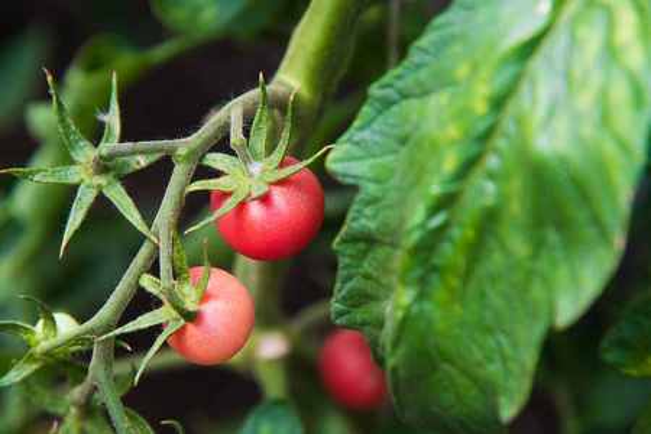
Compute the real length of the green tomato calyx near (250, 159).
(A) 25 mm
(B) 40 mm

B

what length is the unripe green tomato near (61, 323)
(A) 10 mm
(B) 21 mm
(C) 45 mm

A

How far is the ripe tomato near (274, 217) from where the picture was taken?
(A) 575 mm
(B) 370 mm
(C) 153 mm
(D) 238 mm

D

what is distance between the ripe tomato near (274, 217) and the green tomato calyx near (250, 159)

14 mm

